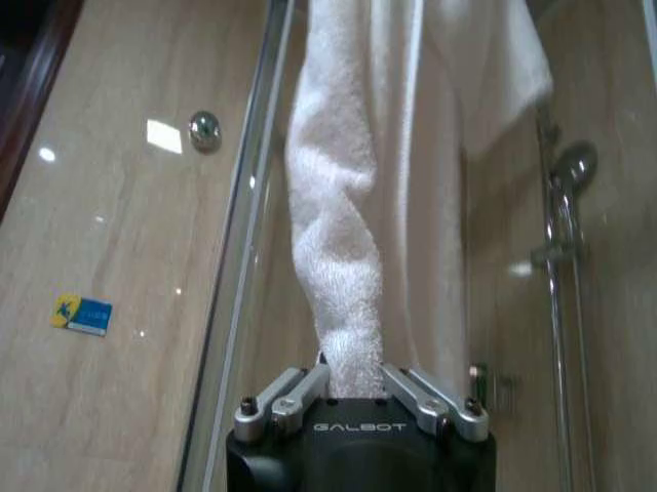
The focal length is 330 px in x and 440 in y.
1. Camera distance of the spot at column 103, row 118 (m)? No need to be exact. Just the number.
0.94
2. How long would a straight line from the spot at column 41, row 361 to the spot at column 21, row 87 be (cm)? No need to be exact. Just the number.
55
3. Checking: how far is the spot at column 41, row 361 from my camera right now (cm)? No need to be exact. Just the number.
78
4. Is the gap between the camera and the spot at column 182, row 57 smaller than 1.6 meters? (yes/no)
yes
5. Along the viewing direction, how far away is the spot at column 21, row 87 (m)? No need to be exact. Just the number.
0.88
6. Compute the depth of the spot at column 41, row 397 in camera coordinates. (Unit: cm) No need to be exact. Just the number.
77
